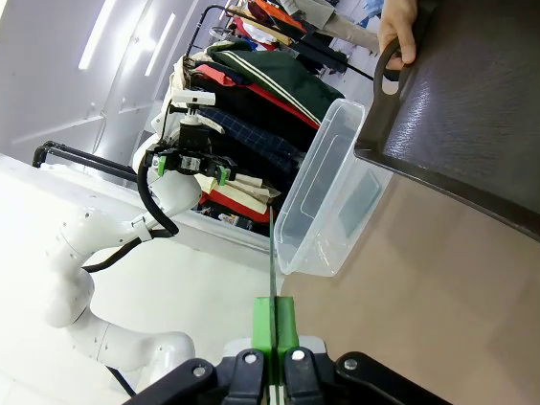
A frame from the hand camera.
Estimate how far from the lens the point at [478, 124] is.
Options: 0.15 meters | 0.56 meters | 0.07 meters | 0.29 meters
0.29 meters
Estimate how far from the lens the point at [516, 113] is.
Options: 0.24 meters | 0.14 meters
0.24 meters
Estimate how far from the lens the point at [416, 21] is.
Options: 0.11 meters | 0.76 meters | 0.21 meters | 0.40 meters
0.40 meters
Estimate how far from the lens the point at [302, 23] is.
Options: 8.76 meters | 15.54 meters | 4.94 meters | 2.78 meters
2.78 meters
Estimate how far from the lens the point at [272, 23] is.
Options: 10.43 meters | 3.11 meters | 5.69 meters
3.11 meters
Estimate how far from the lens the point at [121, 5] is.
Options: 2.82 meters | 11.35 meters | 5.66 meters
2.82 meters
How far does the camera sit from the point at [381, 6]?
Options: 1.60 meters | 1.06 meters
1.60 meters
